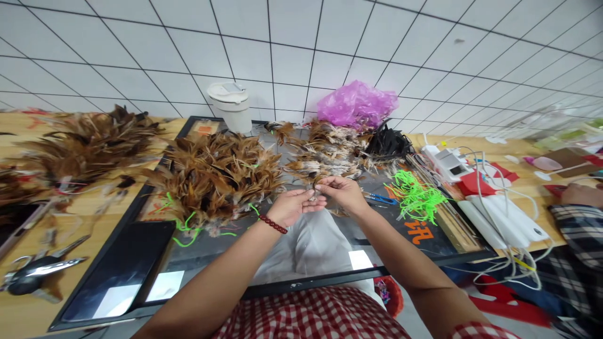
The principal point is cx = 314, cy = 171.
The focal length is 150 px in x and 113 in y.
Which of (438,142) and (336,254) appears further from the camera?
(438,142)

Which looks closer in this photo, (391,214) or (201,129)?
(391,214)

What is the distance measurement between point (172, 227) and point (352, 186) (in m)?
0.365

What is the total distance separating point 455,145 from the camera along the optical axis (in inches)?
28.46

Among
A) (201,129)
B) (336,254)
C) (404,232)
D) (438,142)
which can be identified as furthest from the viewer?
(438,142)

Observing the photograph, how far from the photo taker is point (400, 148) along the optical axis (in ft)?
1.698

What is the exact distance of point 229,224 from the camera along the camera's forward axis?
292mm

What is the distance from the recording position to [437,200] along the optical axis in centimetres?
40.5

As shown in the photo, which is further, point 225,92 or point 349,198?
point 225,92

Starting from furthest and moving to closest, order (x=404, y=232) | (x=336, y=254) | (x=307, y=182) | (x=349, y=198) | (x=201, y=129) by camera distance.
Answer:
(x=201, y=129) → (x=336, y=254) → (x=404, y=232) → (x=307, y=182) → (x=349, y=198)

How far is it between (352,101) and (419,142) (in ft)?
1.533

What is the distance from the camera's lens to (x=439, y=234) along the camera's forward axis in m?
0.376

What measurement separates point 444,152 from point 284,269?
2.436ft

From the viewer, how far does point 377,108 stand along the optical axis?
0.477 meters

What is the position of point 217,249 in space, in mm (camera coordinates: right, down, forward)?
(-180, 194, 277)

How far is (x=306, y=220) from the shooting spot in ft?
1.557

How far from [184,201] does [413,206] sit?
1.758 feet

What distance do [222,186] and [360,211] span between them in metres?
0.288

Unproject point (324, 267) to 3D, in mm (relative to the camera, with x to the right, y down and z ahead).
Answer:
(28, 337, 391)

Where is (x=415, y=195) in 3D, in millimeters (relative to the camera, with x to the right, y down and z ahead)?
(287, 91, 421)

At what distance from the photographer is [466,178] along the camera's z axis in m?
0.501

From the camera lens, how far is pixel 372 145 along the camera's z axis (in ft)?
1.615

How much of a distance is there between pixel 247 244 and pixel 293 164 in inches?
9.94
